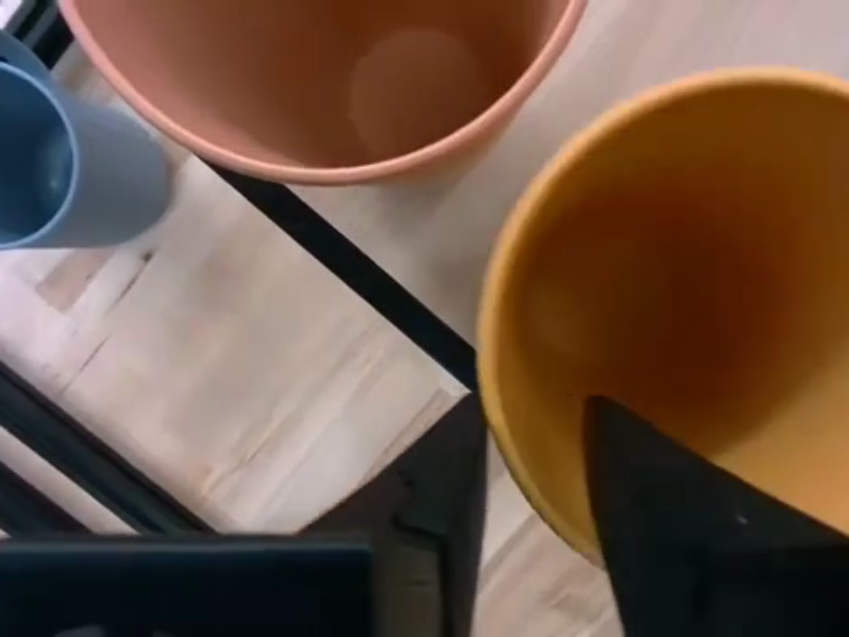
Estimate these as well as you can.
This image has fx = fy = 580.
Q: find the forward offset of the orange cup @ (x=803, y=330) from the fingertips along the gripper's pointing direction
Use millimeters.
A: about 33 millimeters
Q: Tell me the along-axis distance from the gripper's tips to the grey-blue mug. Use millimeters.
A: about 263 millimeters
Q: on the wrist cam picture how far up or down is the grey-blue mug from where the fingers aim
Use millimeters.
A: 23 millimeters up
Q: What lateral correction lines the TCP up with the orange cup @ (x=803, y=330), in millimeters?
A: 65 millimeters to the right
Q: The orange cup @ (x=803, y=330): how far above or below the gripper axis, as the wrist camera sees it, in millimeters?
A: 7 millimeters up
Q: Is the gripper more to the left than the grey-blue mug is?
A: no
